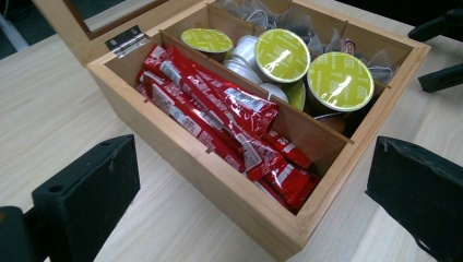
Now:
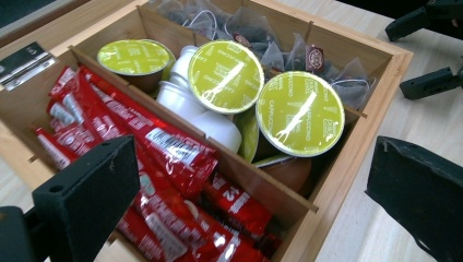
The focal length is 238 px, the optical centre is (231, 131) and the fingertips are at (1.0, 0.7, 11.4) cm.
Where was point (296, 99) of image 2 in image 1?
[337, 71]
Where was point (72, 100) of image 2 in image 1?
[169, 65]
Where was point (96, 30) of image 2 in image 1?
[178, 19]
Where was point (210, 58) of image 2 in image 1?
[271, 41]
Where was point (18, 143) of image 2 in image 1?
[133, 91]
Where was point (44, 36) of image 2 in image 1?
[142, 21]
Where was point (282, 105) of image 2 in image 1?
[327, 74]
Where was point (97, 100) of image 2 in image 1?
[187, 66]
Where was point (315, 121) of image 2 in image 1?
[351, 87]
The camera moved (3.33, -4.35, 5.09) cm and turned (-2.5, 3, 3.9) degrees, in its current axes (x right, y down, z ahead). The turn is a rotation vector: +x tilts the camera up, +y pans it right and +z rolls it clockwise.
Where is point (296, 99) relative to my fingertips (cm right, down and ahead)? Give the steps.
In image 1: (337, 71)
Lens distortion: small
With the camera's turn undone = (337, 71) rotated by (2.5, -3, -3.9) degrees = (319, 55)
Disparity in y = 55 - 99 = -44 px
Pixels from centre = 55 - 131 = -76 px
Depth = (focal length * move down - pixels from centre * move ahead) / disparity = (238 * (-4.35) - (-76) * 5.09) / (-44) = (-1035.3 - (-386.84)) / (-44) = -648.46 / (-44) = 14.7 cm
Right of the camera = (x - centre x) * depth / focal length = (296 - 231) * 14.7 / 238 = 4.0 cm
Down from the camera = (y - centre y) * depth / focal length = (99 - 131) * 14.7 / 238 = -2.0 cm
From the fingertips = (right, down, depth) - fingertips = (4.0, -2.0, 14.7) - (1.0, 0.7, 11.4) = (3.0, -2.7, 3.3) cm
Would closing now pinch that exact spot? no
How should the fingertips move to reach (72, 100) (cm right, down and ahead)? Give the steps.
In image 1: (169, 65)
Lens distortion: small
With the camera's turn undone = (169, 65) rotated by (2.5, -3, -3.9) degrees = (150, 57)
Disparity in x = 150 - 72 = 78 px
Pixels from centre = 150 - 231 = -81 px
Depth = (focal length * move right - pixels from centre * move ahead) / disparity = (238 * 3.33 - (-81) * 5.09) / 78 = (792.54 - (-412.29)) / 78 = 1204.83 / 78 = 15.4 cm
Right of the camera = (x - centre x) * depth / focal length = (72 - 231) * 15.4 / 238 = -10.3 cm
Down from the camera = (y - centre y) * depth / focal length = (100 - 131) * 15.4 / 238 = -2.0 cm
From the fingertips = (right, down, depth) - fingertips = (-10.3, -2.0, 15.4) - (1.0, 0.7, 11.4) = (-11.3, -2.7, 4.0) cm
Would closing now pinch that exact spot? no
